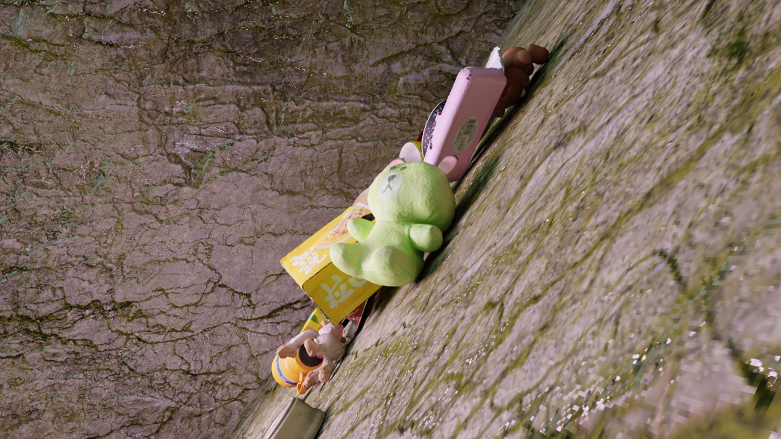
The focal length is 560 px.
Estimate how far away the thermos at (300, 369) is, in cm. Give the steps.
Edges: (303, 345), (281, 385)
Physical size parallel to the image plane ~ 8.1 cm
Apparent size = sqrt((303 - 281)**2 + (385 - 345)**2) = 46 px
Depth = focal length * physical size / apparent size = 560 * 8.1 / 46 = 98.6 cm
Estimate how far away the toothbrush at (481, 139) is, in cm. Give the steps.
Edges: (495, 117), (451, 186)
Physical size parallel to the image plane ~ 14.6 cm
Apparent size = sqrt((495 - 451)**2 + (186 - 117)**2) = 82 px
Depth = focal length * physical size / apparent size = 560 * 14.6 / 82 = 99.7 cm
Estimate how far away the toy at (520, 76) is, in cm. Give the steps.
Edges: (543, 47), (493, 116)
Physical size parallel to the image plane ~ 13.1 cm
Apparent size = sqrt((543 - 493)**2 + (116 - 47)**2) = 85 px
Depth = focal length * physical size / apparent size = 560 * 13.1 / 85 = 86.3 cm
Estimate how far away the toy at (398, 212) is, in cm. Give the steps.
Edges: (435, 166), (363, 279)
Physical size parallel to the image plane ~ 17.1 cm
Apparent size = sqrt((435 - 363)**2 + (279 - 166)**2) = 134 px
Depth = focal length * physical size / apparent size = 560 * 17.1 / 134 = 71.5 cm
